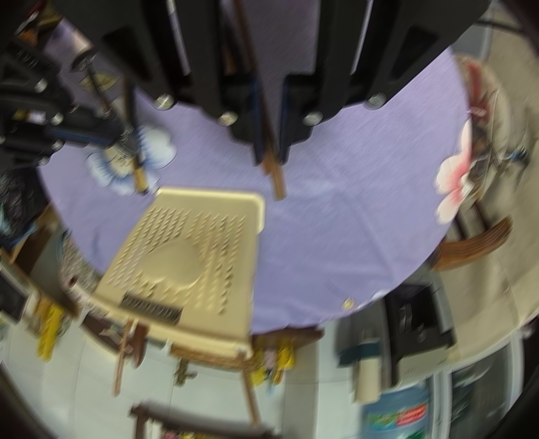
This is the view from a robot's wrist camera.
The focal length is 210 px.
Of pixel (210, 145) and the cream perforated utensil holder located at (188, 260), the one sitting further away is pixel (210, 145).
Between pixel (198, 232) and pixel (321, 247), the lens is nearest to pixel (198, 232).
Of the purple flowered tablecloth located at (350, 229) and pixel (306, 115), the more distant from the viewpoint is the purple flowered tablecloth located at (350, 229).
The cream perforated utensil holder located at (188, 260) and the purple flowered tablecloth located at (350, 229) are 192 mm apart.
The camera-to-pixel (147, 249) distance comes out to 160 mm.
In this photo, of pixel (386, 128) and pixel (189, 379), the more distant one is pixel (189, 379).
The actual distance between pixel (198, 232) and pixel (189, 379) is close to 1082 mm.
